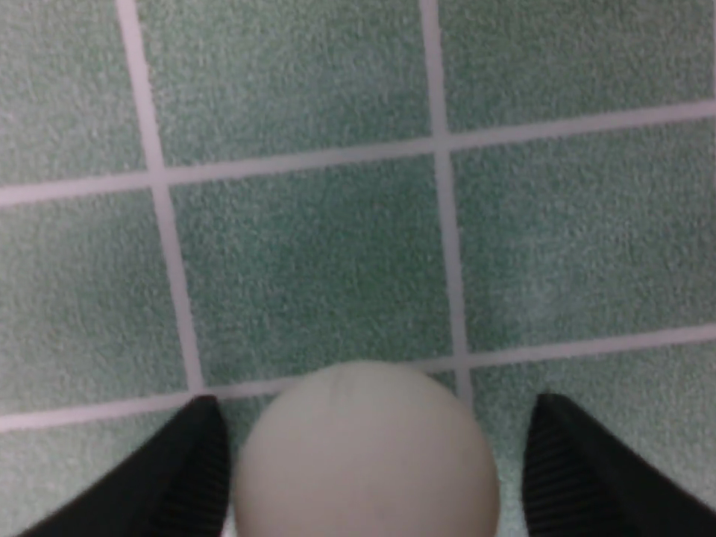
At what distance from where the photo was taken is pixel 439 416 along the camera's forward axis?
98mm

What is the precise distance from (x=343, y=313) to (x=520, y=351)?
0.107 feet

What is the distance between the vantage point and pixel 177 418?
105 mm

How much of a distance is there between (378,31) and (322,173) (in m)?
0.025

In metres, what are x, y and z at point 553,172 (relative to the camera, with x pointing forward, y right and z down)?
(0.115, 0.033, -0.016)

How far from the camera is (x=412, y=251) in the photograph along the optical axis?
0.384ft

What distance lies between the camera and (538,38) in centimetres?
11.1

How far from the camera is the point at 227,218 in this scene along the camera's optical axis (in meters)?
0.115

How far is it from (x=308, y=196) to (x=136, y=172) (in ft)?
0.095

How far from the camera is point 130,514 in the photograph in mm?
79

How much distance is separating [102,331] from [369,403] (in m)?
0.052

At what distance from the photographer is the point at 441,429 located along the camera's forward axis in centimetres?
9.7

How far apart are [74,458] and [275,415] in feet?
0.151

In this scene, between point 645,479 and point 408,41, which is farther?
point 408,41

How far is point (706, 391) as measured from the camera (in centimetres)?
12.3

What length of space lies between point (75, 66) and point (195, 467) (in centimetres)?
6.7

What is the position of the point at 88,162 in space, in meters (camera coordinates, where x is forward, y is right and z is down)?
(0.113, -0.045, -0.018)

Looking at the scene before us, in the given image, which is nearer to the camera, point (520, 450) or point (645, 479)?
point (645, 479)

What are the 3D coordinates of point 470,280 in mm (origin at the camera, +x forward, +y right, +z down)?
(118, 20, 2)

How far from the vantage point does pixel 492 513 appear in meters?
0.100
